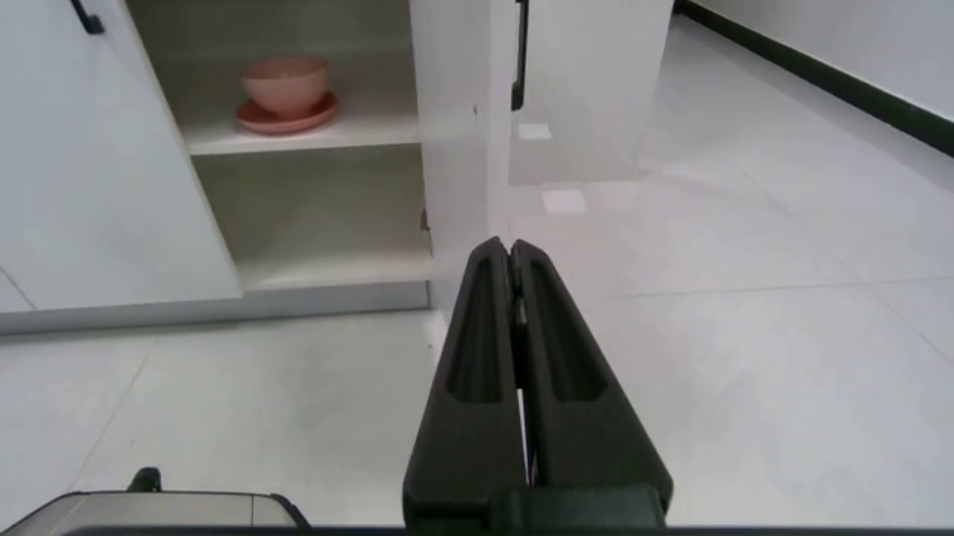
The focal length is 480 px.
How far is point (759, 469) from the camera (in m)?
0.750
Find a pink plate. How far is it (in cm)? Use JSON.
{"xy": [254, 116], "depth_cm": 78.3}
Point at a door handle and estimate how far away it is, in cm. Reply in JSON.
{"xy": [91, 21], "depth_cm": 60.3}
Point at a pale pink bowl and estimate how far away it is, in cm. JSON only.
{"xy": [283, 81], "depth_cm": 73.7}
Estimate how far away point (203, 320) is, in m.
1.001
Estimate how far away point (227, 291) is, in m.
0.905
